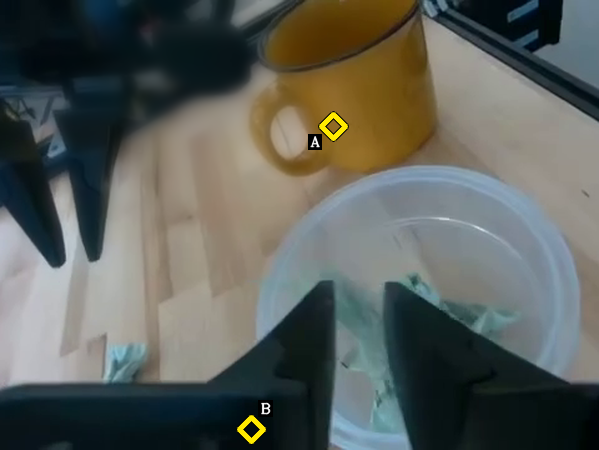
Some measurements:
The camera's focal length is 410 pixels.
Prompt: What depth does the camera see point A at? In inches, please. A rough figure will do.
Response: roughly 10 inches

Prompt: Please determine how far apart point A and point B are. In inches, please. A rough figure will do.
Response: roughly 10 inches

